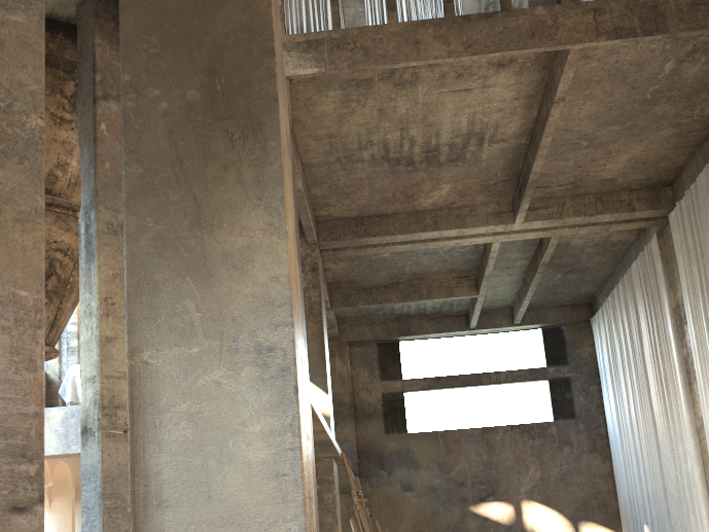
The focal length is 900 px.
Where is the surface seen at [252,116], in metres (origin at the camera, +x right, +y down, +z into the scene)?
(-0.69, -1.00, 6.25)

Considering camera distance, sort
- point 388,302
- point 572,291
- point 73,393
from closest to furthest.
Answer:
point 73,393 → point 388,302 → point 572,291

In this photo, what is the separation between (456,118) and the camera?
17.2 metres

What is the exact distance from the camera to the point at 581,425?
28.7 meters

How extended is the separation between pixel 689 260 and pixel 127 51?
1588 centimetres

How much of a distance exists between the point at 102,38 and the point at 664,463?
61.6 ft

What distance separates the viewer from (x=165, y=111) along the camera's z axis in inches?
248

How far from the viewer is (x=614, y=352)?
26386 millimetres

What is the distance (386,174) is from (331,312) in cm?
822

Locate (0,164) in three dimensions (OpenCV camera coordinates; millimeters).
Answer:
(-2105, -602, 5405)

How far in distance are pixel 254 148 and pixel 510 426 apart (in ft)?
79.1

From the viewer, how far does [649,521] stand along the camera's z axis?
23679 millimetres

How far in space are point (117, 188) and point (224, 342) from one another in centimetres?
235

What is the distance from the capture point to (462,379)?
29.4 metres

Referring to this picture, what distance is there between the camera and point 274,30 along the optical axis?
21.2 ft

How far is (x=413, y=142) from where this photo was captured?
17918 mm

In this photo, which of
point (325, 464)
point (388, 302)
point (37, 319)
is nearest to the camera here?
point (37, 319)

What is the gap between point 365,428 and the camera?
95.3ft

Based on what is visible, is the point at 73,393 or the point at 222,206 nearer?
the point at 222,206

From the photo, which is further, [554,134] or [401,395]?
[401,395]

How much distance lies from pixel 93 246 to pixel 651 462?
19.6m

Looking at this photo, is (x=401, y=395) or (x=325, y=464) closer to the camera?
(x=325, y=464)

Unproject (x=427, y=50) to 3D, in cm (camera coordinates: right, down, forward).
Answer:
(110, -323, 1417)
